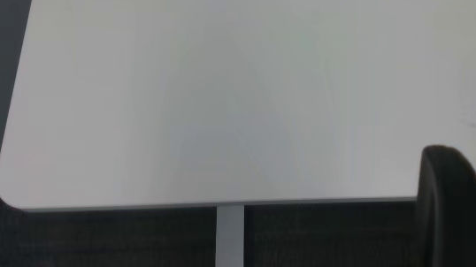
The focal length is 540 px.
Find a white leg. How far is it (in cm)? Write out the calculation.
Location: (230, 236)
Endpoints: (216, 236), (243, 236)
Size in the image = 243 - 216 = 27 px
Physical size ≈ 5.8 cm
Distance from the camera = focal length × physical size / size in the image = 540 × 5.8 / 27 = 116.0 cm
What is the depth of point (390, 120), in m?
0.488
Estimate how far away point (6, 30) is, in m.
0.727
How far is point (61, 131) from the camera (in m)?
0.489
